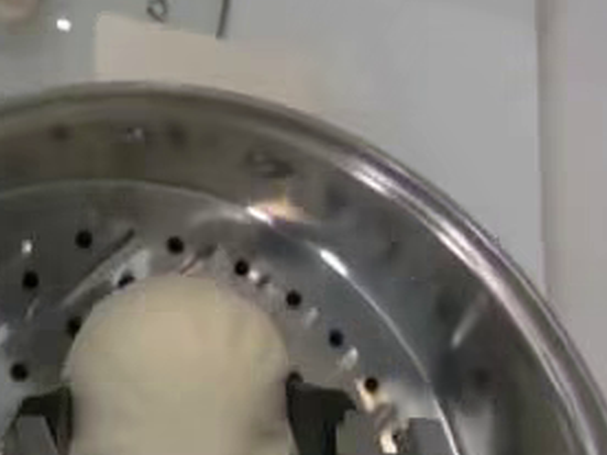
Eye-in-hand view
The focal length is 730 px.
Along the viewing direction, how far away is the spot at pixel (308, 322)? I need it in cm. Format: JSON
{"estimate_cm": 27.7}
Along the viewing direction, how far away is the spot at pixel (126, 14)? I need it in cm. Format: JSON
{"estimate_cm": 45.0}
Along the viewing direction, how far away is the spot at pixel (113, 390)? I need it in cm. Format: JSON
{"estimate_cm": 21.3}
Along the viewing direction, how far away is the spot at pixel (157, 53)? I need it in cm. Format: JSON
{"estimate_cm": 23.4}
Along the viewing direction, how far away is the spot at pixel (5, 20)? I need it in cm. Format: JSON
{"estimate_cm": 41.3}
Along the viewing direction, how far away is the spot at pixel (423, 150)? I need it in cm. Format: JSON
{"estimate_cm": 52.4}
